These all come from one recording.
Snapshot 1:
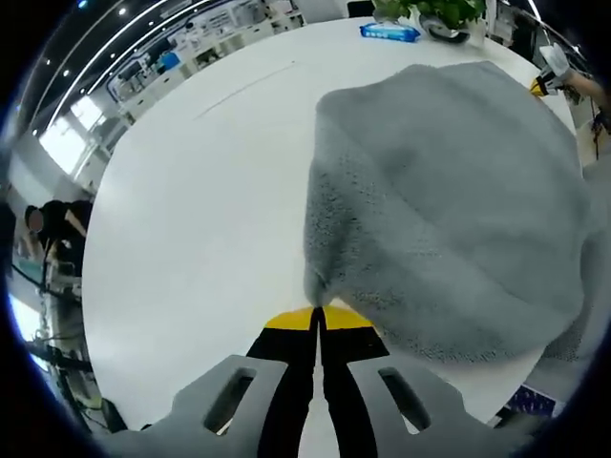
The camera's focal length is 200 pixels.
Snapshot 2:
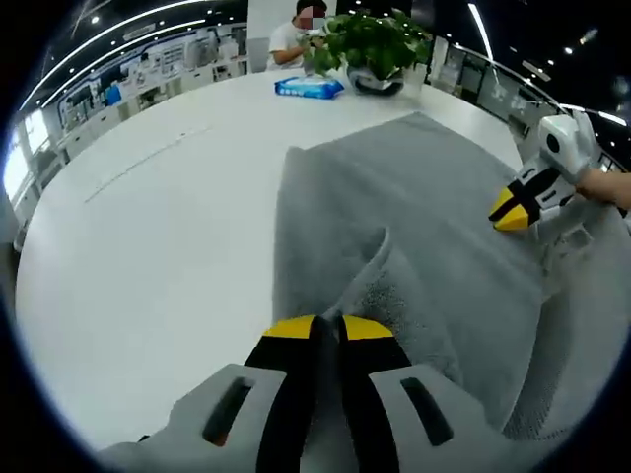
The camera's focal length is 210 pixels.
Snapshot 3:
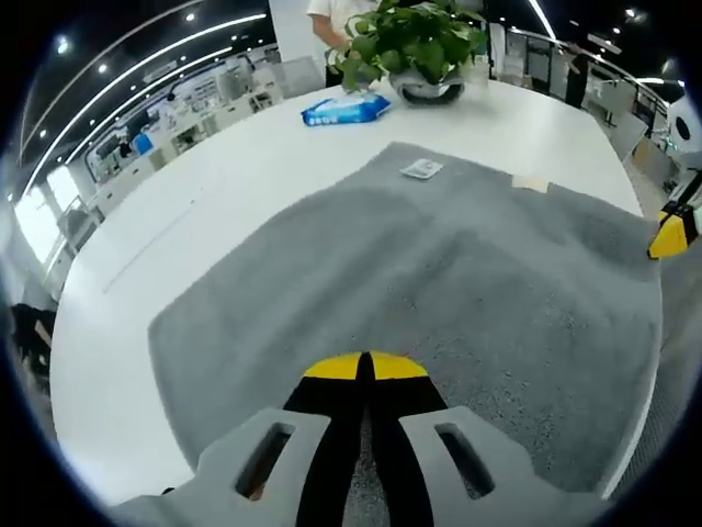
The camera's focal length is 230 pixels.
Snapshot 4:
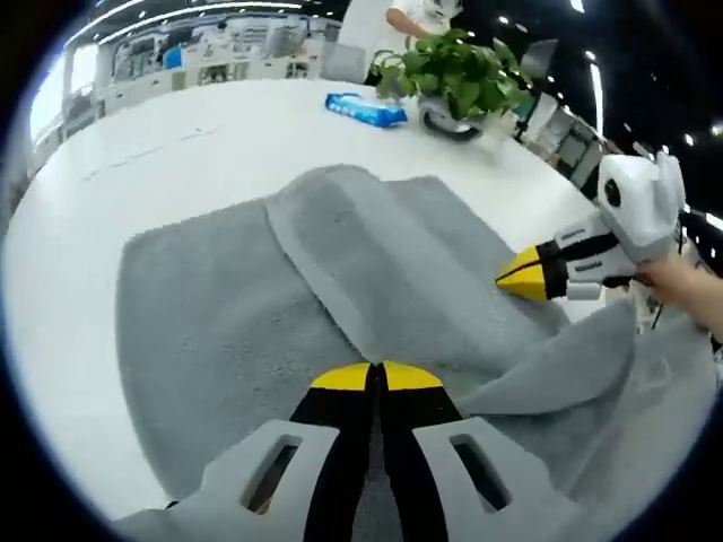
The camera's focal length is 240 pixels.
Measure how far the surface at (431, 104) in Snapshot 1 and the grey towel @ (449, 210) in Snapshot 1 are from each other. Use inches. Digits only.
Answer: 6.2
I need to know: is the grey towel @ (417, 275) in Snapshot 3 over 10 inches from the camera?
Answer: No.
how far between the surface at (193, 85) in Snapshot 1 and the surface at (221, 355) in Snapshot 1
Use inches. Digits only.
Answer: 30.3
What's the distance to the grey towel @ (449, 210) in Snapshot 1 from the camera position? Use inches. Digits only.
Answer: 5.3
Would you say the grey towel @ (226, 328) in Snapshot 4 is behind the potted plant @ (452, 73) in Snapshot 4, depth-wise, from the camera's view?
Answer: No.
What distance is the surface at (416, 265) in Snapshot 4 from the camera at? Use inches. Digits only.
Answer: 6.5
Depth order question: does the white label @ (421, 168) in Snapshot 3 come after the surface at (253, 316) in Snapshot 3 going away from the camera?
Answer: Yes.
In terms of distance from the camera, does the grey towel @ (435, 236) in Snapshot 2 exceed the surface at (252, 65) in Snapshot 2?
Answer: No.
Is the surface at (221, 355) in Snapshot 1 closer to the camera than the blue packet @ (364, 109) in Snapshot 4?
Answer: Yes.
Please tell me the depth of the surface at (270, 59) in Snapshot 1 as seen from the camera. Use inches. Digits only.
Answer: 15.4
